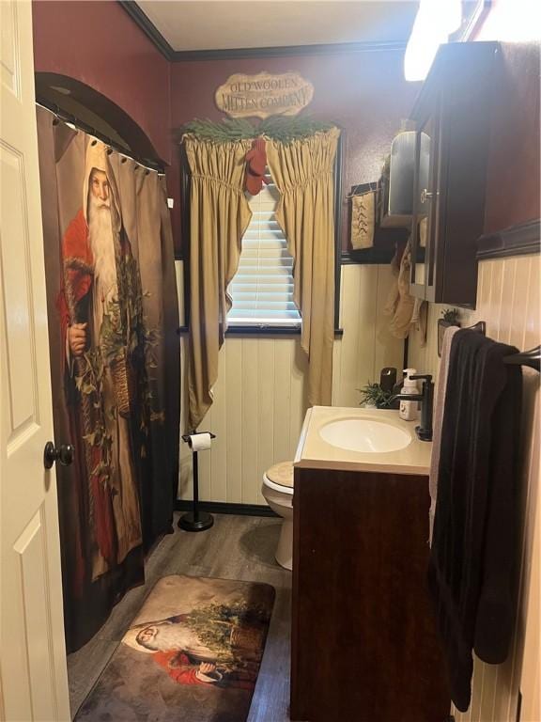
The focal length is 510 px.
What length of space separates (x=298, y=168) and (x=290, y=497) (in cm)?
169

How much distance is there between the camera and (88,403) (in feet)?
6.43

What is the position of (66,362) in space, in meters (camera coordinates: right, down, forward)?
(-0.72, 0.00, 1.80)

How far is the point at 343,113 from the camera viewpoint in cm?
271

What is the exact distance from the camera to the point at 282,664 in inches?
74.4

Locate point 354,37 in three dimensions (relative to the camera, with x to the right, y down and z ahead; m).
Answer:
(0.42, -1.61, 2.56)

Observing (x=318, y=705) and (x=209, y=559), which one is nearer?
(x=318, y=705)

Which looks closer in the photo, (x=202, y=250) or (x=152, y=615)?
(x=152, y=615)

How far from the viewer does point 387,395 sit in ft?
8.26

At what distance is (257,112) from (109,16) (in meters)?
0.89

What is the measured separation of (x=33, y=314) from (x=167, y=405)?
160 centimetres

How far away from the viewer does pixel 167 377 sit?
2.76m

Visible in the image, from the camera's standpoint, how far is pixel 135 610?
7.20 feet

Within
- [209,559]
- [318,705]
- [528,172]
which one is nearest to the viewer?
[528,172]

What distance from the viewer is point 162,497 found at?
2.70 meters

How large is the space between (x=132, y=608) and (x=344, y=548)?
114cm

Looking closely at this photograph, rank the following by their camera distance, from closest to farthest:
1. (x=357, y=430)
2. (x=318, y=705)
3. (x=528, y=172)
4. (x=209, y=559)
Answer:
(x=528, y=172), (x=318, y=705), (x=357, y=430), (x=209, y=559)

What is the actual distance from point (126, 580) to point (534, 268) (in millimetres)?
2109

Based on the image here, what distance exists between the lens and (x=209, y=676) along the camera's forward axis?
1.82 m

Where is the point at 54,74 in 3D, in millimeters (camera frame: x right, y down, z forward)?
(-728, -966, 1735)

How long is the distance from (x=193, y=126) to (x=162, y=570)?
2.31 m

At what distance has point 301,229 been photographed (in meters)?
2.78

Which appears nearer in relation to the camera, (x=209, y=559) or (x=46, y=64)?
(x=46, y=64)
